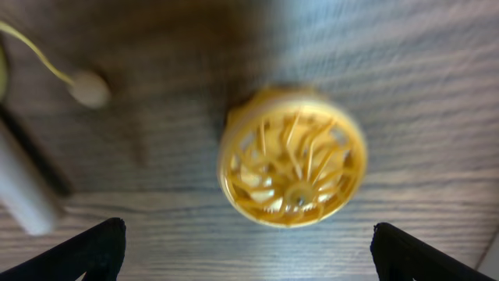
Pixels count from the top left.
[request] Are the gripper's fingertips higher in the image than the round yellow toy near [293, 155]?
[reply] no
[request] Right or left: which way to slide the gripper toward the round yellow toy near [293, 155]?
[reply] right
